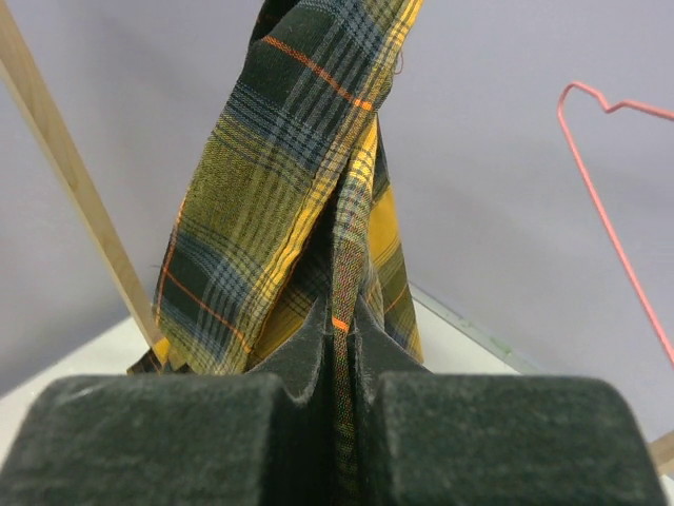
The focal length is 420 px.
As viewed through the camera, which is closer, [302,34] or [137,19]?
[302,34]

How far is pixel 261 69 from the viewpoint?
0.125 metres

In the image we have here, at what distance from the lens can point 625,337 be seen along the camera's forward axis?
531 mm

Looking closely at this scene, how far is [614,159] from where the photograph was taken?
435 millimetres

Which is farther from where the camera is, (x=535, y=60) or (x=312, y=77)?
(x=535, y=60)

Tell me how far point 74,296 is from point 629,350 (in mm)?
796

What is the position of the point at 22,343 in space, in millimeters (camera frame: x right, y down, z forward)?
(-475, 125, 603)

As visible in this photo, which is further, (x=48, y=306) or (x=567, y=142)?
(x=48, y=306)

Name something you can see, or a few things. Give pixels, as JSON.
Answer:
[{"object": "pink hanger", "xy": [601, 210]}]

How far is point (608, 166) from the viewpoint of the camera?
443mm

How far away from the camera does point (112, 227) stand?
445 mm

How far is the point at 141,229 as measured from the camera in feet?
2.158

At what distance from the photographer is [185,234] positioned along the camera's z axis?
0.157 m

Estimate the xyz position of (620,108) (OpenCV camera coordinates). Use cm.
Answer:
(27.6, -15.0, 40.7)

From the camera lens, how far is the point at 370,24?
11.8cm

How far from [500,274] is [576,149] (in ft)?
0.731

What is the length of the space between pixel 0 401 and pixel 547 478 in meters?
0.761

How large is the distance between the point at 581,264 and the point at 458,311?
0.245m
